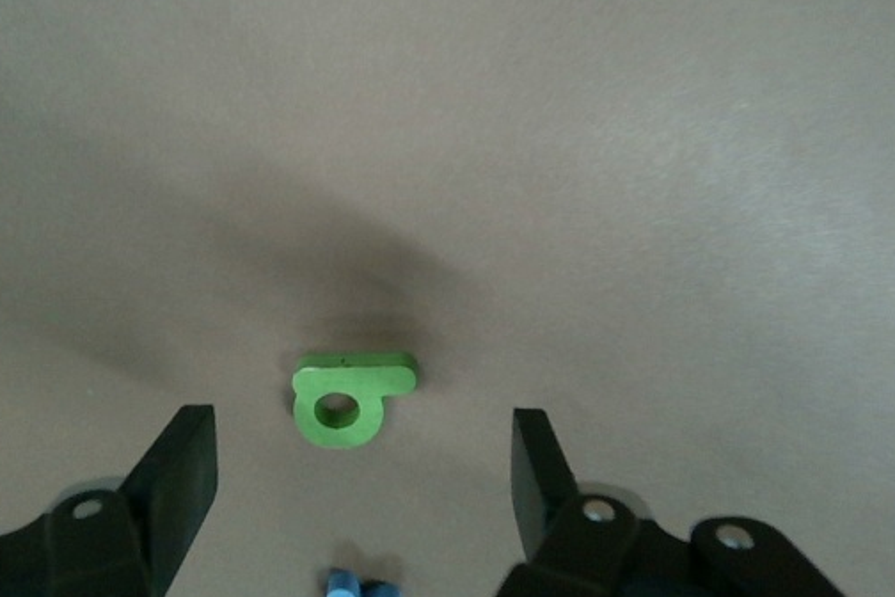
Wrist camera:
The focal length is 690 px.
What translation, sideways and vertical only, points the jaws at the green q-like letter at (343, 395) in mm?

6 millimeters to the left and 7 millimeters up.

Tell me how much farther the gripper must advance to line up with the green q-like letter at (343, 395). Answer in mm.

24 millimeters.

